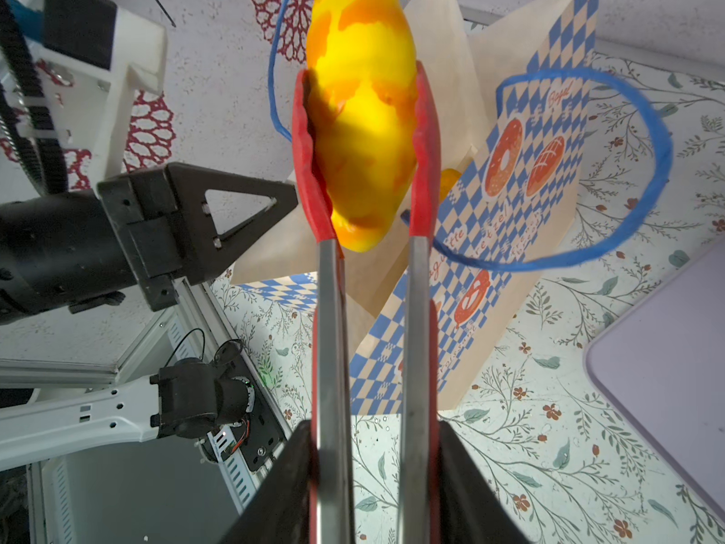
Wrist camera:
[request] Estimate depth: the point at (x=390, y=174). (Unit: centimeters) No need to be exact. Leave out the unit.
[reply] 12
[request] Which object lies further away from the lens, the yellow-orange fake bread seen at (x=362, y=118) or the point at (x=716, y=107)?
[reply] point at (x=716, y=107)
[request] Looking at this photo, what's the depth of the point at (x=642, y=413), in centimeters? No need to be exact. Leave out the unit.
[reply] 30
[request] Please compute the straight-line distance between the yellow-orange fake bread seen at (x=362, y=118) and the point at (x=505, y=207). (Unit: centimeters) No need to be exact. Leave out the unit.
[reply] 15
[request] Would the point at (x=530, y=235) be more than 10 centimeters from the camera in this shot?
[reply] yes
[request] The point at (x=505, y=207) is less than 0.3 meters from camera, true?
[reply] yes
